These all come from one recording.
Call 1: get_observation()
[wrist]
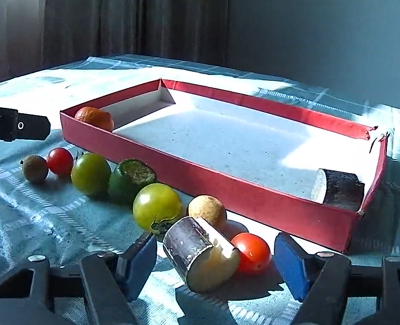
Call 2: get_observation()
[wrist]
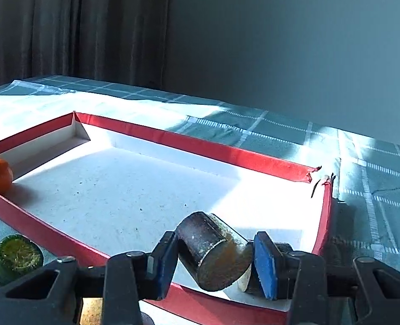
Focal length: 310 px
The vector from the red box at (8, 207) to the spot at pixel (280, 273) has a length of 0.204 m.
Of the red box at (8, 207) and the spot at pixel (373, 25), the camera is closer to the red box at (8, 207).
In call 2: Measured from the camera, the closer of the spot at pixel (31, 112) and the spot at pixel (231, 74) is the spot at pixel (31, 112).
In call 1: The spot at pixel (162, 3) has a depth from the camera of 1.084 m.
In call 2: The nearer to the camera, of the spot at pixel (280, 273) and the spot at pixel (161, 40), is the spot at pixel (280, 273).
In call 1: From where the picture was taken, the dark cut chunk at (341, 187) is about 0.224 m away.
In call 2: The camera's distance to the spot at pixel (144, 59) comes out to 1.333 m.
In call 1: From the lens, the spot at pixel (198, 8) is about 1.259 m away.
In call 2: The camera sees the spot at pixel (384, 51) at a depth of 0.854 m.
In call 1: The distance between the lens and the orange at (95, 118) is 0.321 m.
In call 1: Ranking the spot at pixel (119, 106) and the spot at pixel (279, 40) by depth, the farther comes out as the spot at pixel (279, 40).
